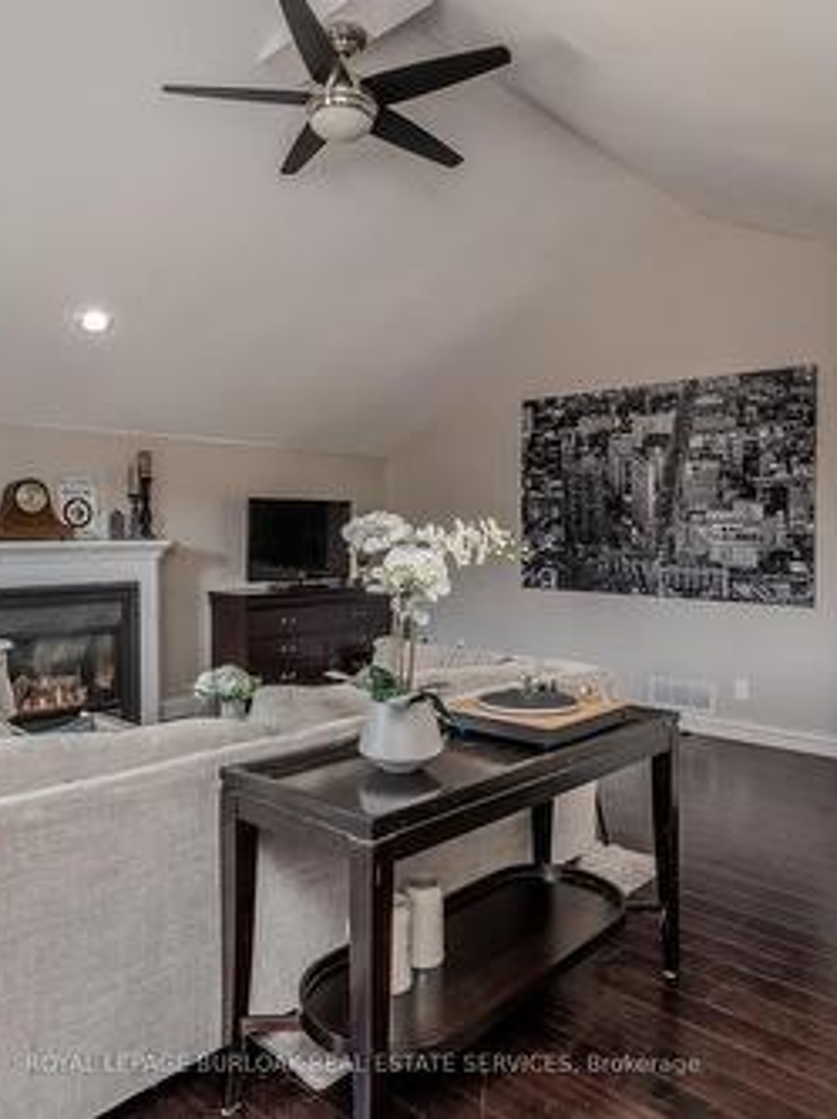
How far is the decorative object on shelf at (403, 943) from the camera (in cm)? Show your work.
Opposite edges: (401, 892), (401, 995)
Physical span ≈ 26.1 cm
Apparent span = 995 − 892 = 103 px
Focal length ≈ 850 px
Depth = focal length × physical span / apparent span = 850 × 26.1 / 103 = 215.4 cm
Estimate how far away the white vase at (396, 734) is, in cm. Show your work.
Opposite edges: (358, 735), (444, 735)
Physical span ≈ 20.7 cm
Apparent span = 444 − 358 = 86 px
Depth = focal length × physical span / apparent span = 850 × 20.7 / 86 = 204.6 cm
